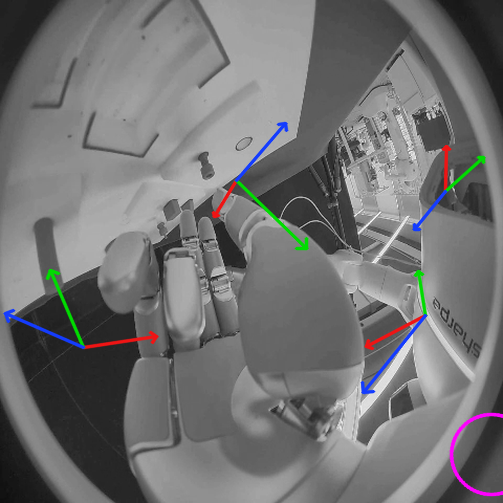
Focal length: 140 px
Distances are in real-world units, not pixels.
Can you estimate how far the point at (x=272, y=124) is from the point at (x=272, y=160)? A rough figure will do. 135mm
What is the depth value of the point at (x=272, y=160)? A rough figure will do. 274mm
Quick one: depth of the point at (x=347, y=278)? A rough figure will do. 378mm
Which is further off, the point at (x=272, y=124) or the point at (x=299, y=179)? the point at (x=299, y=179)
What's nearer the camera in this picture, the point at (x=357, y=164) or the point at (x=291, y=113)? the point at (x=291, y=113)
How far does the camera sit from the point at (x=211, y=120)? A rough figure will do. 92mm
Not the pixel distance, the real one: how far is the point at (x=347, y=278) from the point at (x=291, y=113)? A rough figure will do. 414mm
